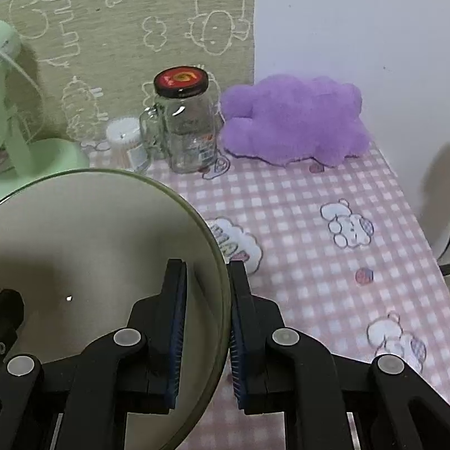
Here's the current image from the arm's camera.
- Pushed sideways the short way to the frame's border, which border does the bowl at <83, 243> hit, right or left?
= left
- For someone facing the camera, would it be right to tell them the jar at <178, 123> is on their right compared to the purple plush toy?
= yes
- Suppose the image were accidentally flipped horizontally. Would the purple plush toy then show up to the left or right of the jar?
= left
